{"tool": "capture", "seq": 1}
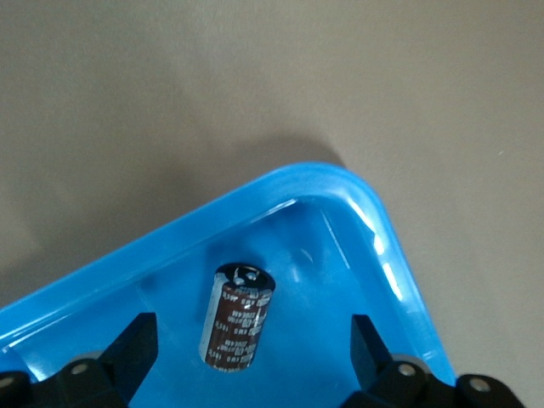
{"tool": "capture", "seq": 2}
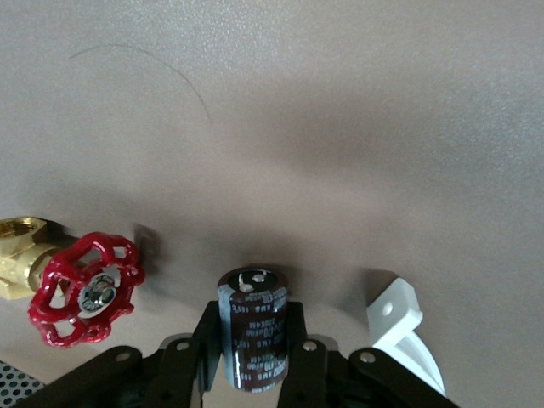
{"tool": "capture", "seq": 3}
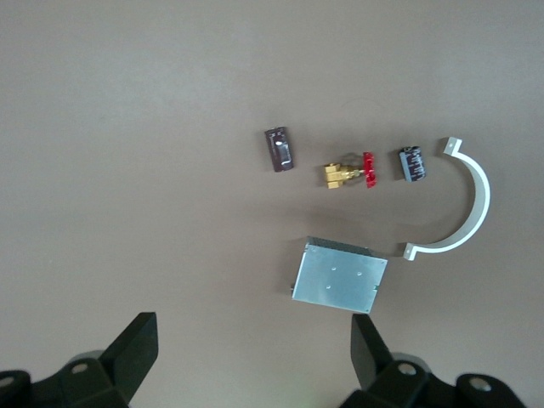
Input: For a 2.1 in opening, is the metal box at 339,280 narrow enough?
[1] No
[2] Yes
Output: [1]
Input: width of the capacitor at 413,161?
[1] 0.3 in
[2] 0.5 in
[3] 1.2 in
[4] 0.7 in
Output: [3]
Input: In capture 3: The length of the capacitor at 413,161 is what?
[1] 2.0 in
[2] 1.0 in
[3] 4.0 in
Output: [1]
